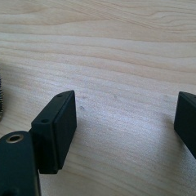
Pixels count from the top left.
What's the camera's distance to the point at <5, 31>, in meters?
0.153 m.
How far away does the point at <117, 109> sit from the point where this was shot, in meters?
0.113 m.
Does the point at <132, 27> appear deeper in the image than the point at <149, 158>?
Yes.
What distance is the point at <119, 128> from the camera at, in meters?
0.107 m.
